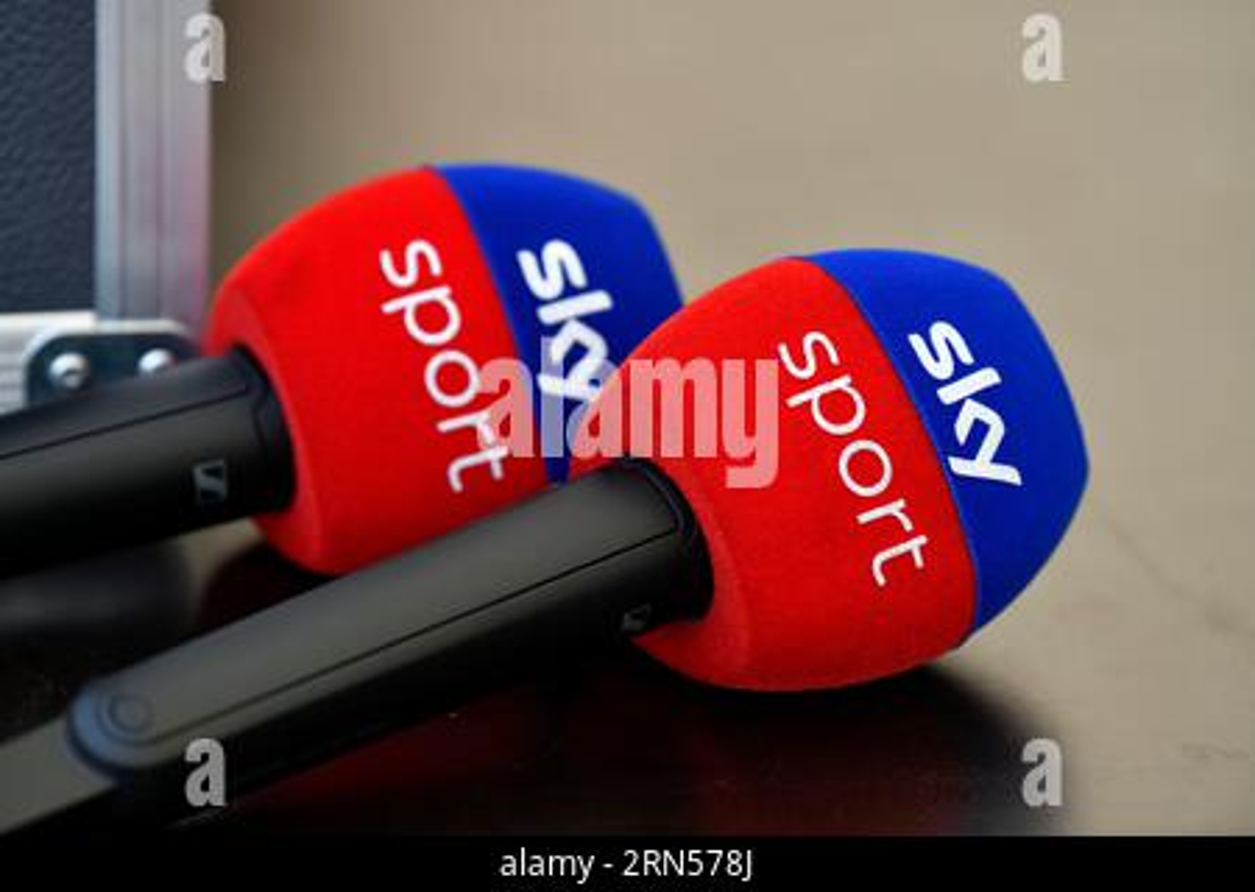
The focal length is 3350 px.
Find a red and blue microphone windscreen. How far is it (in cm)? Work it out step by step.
Pixel: (852, 464)
Endpoints: (645, 642), (1024, 313)
Apparent span = sqrt((1024 - 645)^2 + (642 - 313)^2) = 502 px
True span: about 12.0 cm
Depth = focal length * true span / apparent span = 3350 * 12.0 / 502 = 80.1 cm
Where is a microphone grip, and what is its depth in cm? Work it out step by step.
Pixel: (405, 636)
Endpoints: (82, 754), (695, 525)
Apparent span = sqrt((695 - 82)^2 + (754 - 525)^2) = 654 px
True span: about 14.9 cm
Depth = focal length * true span / apparent span = 3350 * 14.9 / 654 = 76.3 cm
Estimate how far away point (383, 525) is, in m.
0.856
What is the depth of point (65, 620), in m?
0.884
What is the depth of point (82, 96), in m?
0.957
